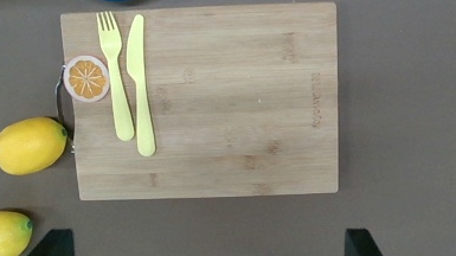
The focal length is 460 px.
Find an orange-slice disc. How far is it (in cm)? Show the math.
Pixel: (87, 75)
Edge pixels: (86, 55), (86, 101)
Size in the image = 101 - 55 = 46 px
Actual size ≈ 5.7 cm
Depth = focal length * actual size / size in the image = 460 * 5.7 / 46 = 57.0 cm
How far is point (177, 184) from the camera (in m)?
0.58
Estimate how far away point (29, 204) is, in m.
0.60
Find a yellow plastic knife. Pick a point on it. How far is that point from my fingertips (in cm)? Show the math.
Where the fingertips would meet: at (210, 239), depth ≈ 16.4 cm
Yellow plastic knife: at (145, 130), depth ≈ 56.4 cm
Forward = object depth - fingertip depth = 56.4 - 16.4 = 40.0 cm
Right of the fingertips ≈ -10.6 cm
Down from the fingertips ≈ 1.8 cm
Straight-line distance = sqrt(forward^2 + right^2 + down^2) = sqrt(40.0^2 + (-10.6)^2 + 1.8^2) = 41.4 cm
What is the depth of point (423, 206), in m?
0.59
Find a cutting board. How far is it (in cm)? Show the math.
Pixel: (242, 77)
Edge pixels: (73, 105), (336, 97)
Size in the image = sqrt((336 - 73)^2 + (105 - 97)^2) = 263 px
Actual size ≈ 32.3 cm
Depth = focal length * actual size / size in the image = 460 * 32.3 / 263 = 56.5 cm
